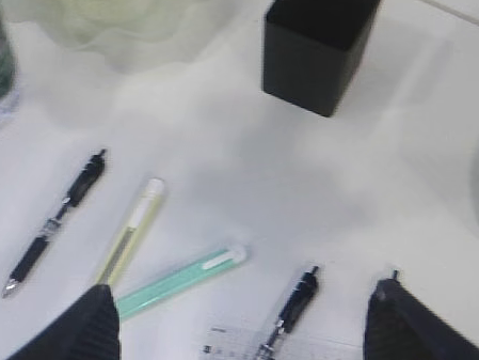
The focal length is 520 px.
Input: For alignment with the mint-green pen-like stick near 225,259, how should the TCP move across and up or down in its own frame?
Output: left by 1 centimetre and down by 16 centimetres
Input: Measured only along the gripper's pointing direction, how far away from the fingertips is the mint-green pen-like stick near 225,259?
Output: 27 centimetres
